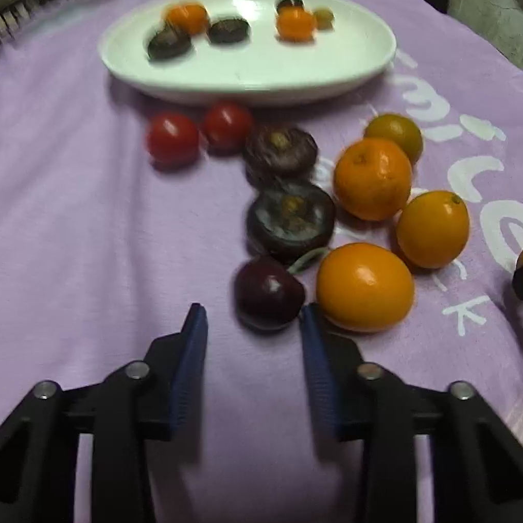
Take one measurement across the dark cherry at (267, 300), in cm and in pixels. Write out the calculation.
Actual span ≈ 2.8 cm
Opposite edges: (236, 273), (292, 322)
Span in pixels = sqrt((292 - 236)^2 + (322 - 273)^2) = 74 px
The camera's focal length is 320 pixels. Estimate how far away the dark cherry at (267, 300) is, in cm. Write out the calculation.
Depth = focal length * actual span / span in pixels = 320 * 2.8 / 74 = 12.1 cm
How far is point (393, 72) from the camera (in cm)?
23.8
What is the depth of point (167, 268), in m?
0.142
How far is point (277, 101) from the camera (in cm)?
17.8
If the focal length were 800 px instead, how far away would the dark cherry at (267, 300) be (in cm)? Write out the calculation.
Depth = focal length * actual span / span in pixels = 800 * 2.8 / 74 = 30.3 cm
